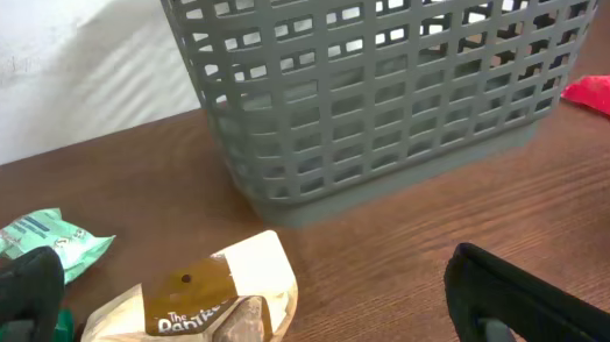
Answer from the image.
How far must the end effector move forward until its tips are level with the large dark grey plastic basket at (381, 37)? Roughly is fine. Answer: Something like 20cm.
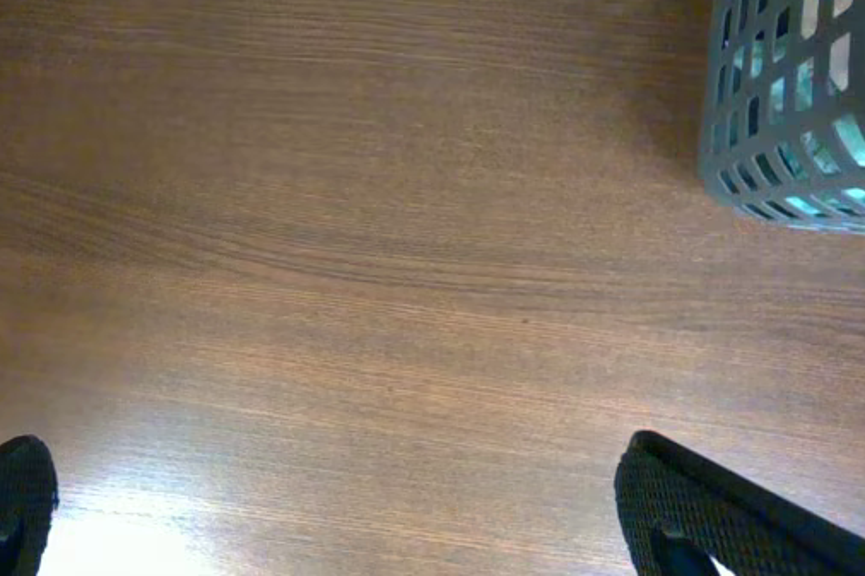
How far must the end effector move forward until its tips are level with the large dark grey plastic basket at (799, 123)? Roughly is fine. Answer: Something like 18cm.
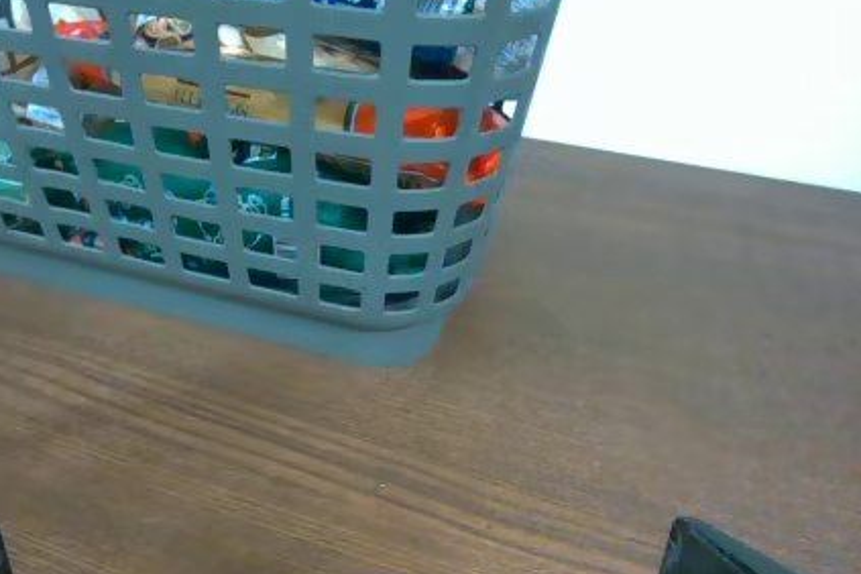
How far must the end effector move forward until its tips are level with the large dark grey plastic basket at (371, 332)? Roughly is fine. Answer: Something like 23cm.
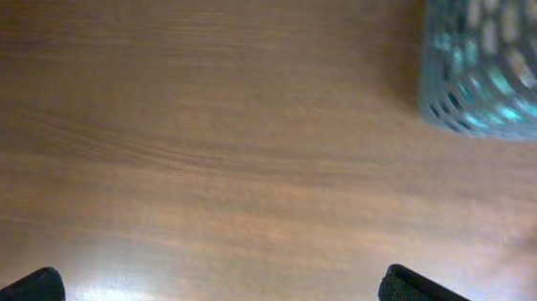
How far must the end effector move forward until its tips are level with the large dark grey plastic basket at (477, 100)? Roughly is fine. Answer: Something like 19cm.
